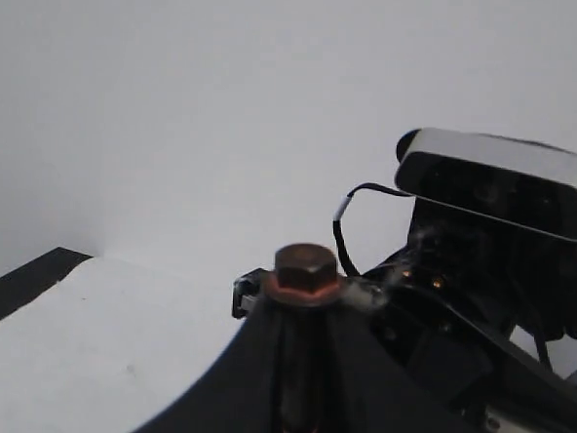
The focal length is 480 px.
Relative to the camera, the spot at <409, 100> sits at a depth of 55.0 cm.
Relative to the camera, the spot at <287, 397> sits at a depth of 10.8 cm.
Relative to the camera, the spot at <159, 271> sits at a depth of 75.4 cm.
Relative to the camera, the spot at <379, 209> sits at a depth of 63.2 cm.
